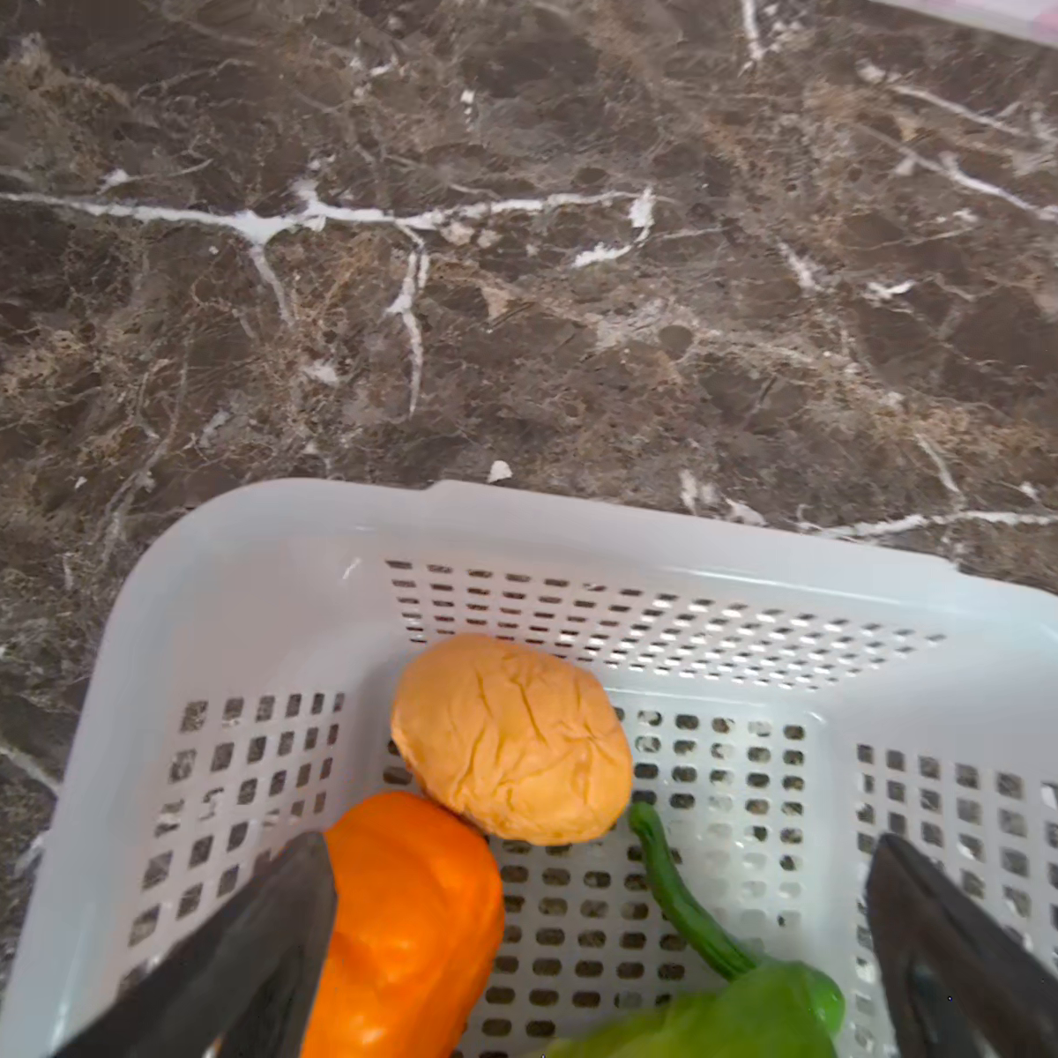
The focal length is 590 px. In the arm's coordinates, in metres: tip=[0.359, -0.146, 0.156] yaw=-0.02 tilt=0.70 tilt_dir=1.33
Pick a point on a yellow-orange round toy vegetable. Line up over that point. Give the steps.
Yellow-orange round toy vegetable: at (508, 736)
Going straight down, the gripper lands at: (538, 779)
Error right in the image ≈ -0.009 m
Error up in the image ≈ 0.012 m
Image right, in the arm's axes = (cos(yaw), sin(yaw)) = (cos(-0.02), sin(-0.02)) = (1.000, -0.020)
Image up, in the arm's axes = (-sin(yaw), cos(yaw)) = (0.020, 1.000)
Move = error right * image right + error up * image up = -0.009 * (1.000, -0.020) + 0.012 * (0.020, 1.000) = (-0.009, 0.012) m
Target = tip + move = (0.359, -0.146) + (-0.009, 0.012) = (0.350, -0.134) m
Distance to move = sqrt((-0.009)^2 + 0.012^2) = 0.015 m
Lined up before moving (within 0.02 m)? 0.015 < 0.02, so yes
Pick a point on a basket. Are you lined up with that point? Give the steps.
Basket: at (849, 692)
Going straight down, the gripper lands at: (538, 779)
Error right in the image ≈ 0.127 m
Error up in the image ≈ 0.021 m
Image right, in the arm's axes = (cos(yaw), sin(yaw)) = (cos(-0.02), sin(-0.02)) = (1.000, -0.020)
Image up, in the arm's axes = (-sin(yaw), cos(yaw)) = (0.020, 1.000)
Move = error right * image right + error up * image up = 0.127 * (1.000, -0.020) + 0.021 * (0.020, 1.000) = (0.127, 0.018) m
Target = tip + move = (0.359, -0.146) + (0.127, 0.018) = (0.486, -0.128) m
Distance to move = sqrt(0.127^2 + 0.018^2) = 0.128 m
Lined up (within 0.02 m)? 0.128 >= 0.02, so no
